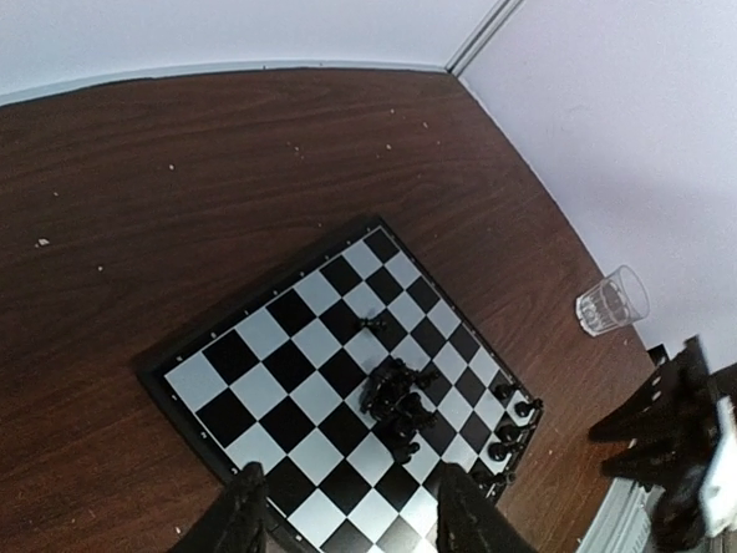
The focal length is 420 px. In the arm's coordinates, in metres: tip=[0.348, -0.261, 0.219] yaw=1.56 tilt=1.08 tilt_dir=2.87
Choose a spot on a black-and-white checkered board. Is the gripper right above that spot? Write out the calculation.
Black-and-white checkered board: at (265, 387)
Going straight down, the gripper lands at: (220, 497)
Offset right in the image ≈ 0.022 m
Offset up in the image ≈ 0.081 m
Image right, in the arm's axes = (cos(yaw), sin(yaw)) = (cos(1.56), sin(1.56)) = (0.011, 1.000)
Image up, in the arm's axes = (-sin(yaw), cos(yaw)) = (-1.000, 0.011)
Move = offset right × image right + offset up × image up = 0.022 × (0.011, 1.000) + 0.081 × (-1.000, 0.011) = (-0.081, 0.023) m
New position = tip + move = (0.348, -0.261) + (-0.081, 0.023) = (0.267, -0.238) m
Length of the move = √((-0.081)² + 0.023²) = 0.084 m
Lined up (within 0.02 m)? 0.084 ≥ 0.02, so no
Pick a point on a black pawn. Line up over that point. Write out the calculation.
Black pawn: at (525, 409)
Going straight down, the gripper lands at: (220, 497)
Offset right in the image ≈ 0.287 m
Offset up in the image ≈ 0.089 m
Image right, in the arm's axes = (cos(yaw), sin(yaw)) = (cos(1.56), sin(1.56)) = (0.011, 1.000)
Image up, in the arm's axes = (-sin(yaw), cos(yaw)) = (-1.000, 0.011)
Move = offset right × image right + offset up × image up = 0.287 × (0.011, 1.000) + 0.089 × (-1.000, 0.011) = (-0.086, 0.288) m
New position = tip + move = (0.348, -0.261) + (-0.086, 0.288) = (0.262, 0.027) m
Length of the move = √((-0.086)² + 0.288²) = 0.301 m
Lined up before moving (within 0.02 m)? 0.301 ≥ 0.02, so no
